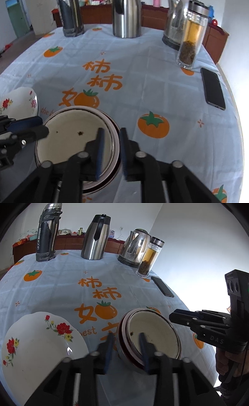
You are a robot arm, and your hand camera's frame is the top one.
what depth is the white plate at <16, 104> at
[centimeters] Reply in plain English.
Roughly 21.5 cm from the viewpoint.
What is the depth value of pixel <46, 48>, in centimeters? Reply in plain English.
The depth is 44.4 cm.
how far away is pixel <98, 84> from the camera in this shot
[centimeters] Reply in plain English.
It's roughly 28.7 cm from the lens.
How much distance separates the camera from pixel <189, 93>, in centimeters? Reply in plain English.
Roughly 28.1 cm.
